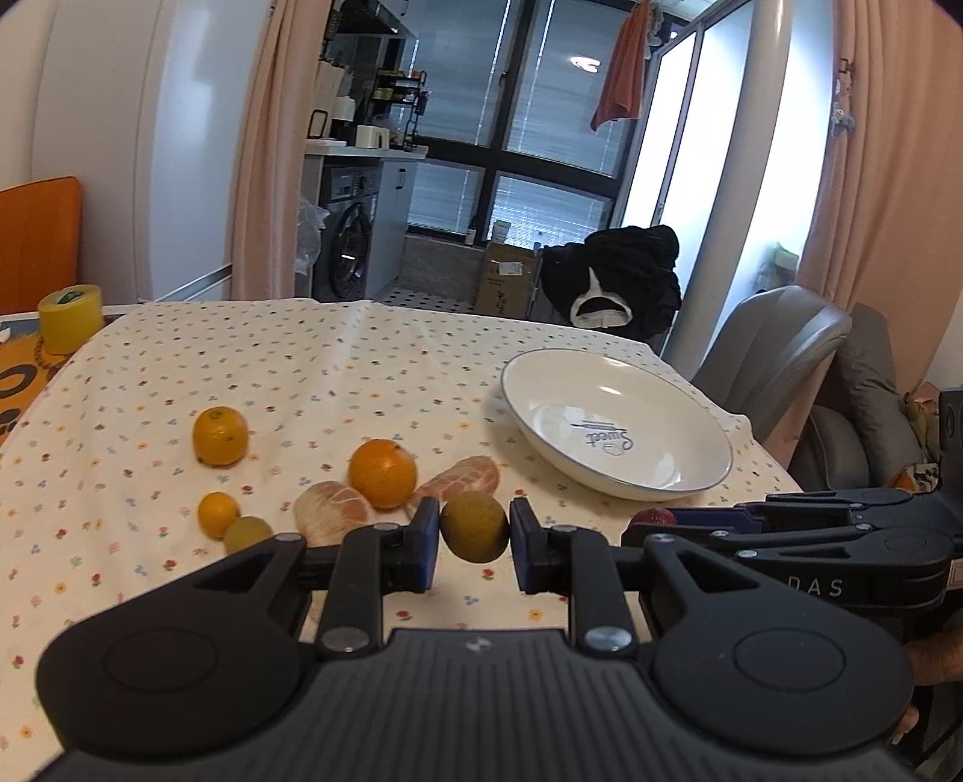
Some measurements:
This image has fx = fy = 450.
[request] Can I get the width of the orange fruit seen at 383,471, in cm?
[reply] About 4.1 cm across.
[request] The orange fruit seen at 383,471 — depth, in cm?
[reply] The camera is 25.0 cm from the orange fruit seen at 383,471.
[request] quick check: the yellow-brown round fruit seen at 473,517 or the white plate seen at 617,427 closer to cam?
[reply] The nearer one is the yellow-brown round fruit.
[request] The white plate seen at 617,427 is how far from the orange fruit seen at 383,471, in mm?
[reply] Just about 232 mm.
